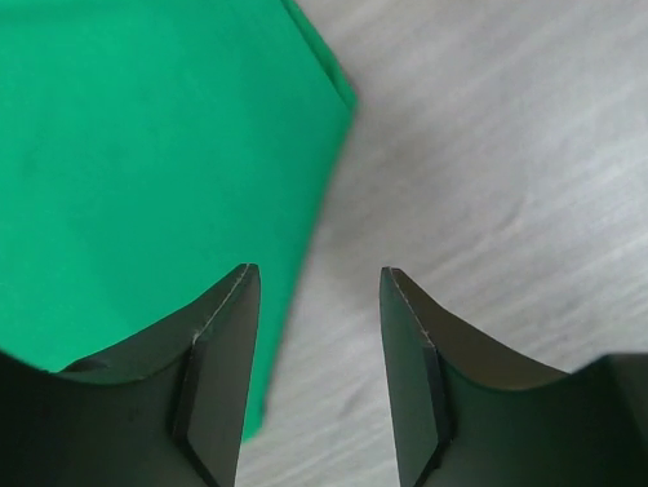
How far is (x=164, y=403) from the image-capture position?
0.07 meters

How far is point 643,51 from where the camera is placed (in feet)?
0.58

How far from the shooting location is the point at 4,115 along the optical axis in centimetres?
25.2

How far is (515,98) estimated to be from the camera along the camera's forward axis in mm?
190

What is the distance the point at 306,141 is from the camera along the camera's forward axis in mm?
214

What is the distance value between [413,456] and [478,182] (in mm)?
129

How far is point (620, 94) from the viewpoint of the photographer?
7.10 inches

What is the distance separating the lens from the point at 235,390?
0.12 m

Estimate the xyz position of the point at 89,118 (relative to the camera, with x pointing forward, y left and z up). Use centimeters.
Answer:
(23.9, 11.2, 6.0)

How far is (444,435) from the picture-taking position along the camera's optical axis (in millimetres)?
73

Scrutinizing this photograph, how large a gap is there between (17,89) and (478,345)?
0.26 m

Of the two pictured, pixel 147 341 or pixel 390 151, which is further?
pixel 390 151

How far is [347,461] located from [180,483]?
7.02 inches

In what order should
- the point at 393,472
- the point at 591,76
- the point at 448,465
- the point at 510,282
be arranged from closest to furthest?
the point at 448,465
the point at 591,76
the point at 510,282
the point at 393,472

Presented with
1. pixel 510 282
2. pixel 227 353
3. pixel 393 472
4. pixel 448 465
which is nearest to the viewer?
pixel 448 465

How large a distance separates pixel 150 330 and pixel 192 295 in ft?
0.49

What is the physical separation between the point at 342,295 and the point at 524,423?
0.17 m

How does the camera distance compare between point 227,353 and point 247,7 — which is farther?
point 247,7

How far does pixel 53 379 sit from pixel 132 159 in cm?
21.2

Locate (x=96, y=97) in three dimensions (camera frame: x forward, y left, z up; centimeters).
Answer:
(23.6, 10.8, 6.9)

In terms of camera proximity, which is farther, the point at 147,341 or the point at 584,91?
the point at 584,91

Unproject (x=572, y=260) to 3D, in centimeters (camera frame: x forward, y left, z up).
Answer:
(19.6, -9.7, -0.6)

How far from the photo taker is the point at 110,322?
0.26m
